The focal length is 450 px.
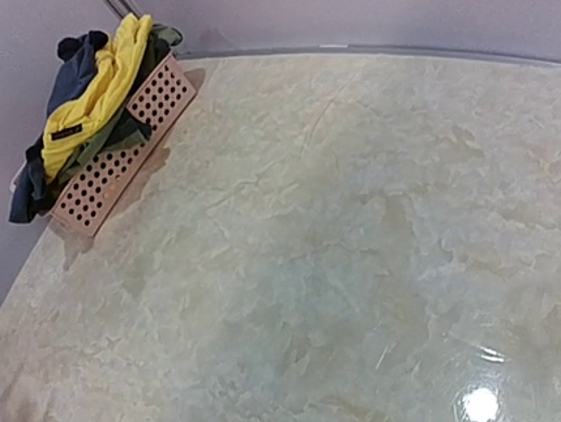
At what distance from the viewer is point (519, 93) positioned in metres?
0.388

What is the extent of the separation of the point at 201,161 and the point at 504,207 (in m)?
0.364

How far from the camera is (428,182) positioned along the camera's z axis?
0.384 meters

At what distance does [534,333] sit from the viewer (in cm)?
27.0

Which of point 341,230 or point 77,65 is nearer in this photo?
point 341,230

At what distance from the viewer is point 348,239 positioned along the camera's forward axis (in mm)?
389

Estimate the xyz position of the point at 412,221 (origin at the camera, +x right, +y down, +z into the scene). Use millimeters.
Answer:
(113, 8, 369)

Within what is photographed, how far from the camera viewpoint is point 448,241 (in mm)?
344

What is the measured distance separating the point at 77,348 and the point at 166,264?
0.158 metres

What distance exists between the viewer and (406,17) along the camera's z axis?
0.475 m

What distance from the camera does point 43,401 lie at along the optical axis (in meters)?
0.464

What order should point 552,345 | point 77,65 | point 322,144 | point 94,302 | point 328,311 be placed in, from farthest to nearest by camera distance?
point 77,65 > point 94,302 > point 322,144 > point 328,311 > point 552,345

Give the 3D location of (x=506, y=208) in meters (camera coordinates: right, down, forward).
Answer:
(0.185, -0.005, 0.333)

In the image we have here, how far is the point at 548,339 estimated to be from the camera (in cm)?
26.3

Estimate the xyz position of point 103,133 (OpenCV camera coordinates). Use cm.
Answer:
(-22.0, -9.8, 52.2)

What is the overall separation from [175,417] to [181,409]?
10mm

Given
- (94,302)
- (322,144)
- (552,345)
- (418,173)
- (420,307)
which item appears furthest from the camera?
(94,302)

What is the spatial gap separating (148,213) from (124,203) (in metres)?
0.065

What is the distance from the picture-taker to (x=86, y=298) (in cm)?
52.3

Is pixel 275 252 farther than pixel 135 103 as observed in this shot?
No

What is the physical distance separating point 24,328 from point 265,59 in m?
0.527

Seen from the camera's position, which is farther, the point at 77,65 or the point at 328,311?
the point at 77,65

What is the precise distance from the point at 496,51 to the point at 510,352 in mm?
334
